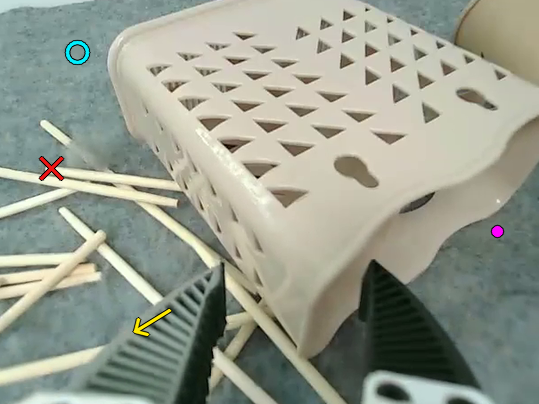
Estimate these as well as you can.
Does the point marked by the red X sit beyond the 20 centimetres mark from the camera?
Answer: yes
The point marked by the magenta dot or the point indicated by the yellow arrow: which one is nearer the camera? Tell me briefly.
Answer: That's the point indicated by the yellow arrow.
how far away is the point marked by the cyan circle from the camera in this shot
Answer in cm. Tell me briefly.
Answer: Maybe 35.0 centimetres.
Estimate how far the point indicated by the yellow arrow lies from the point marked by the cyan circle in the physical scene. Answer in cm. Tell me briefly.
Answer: About 33.1 centimetres.
